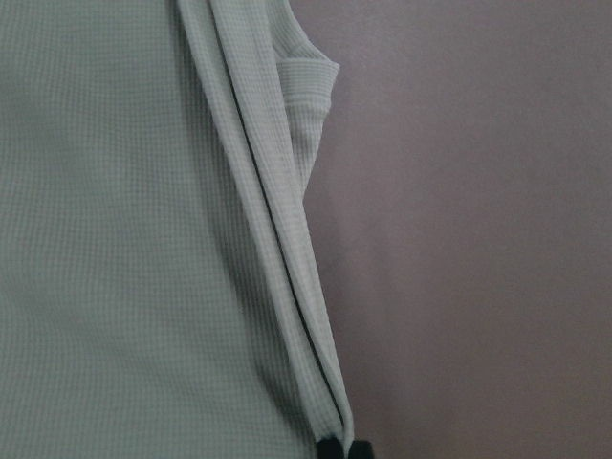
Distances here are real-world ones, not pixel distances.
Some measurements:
How far would I have to move to get from the spot at pixel <170, 341> to the spot at pixel <43, 43> in a straight line? Round it. Answer in a sentence.
It's about 0.14 meters.

Is the spot at pixel <140, 360> or the spot at pixel <443, 285> the nearer one? Answer in a sentence.
The spot at pixel <140, 360> is closer.

If you stretched a string from the spot at pixel <163, 313> straight to the spot at pixel <140, 360>, how long would it be? Round it. Tell me briefly.
roughly 0.02 meters

Is the spot at pixel <170, 341> further away from the camera than the spot at pixel <573, 114>?
no

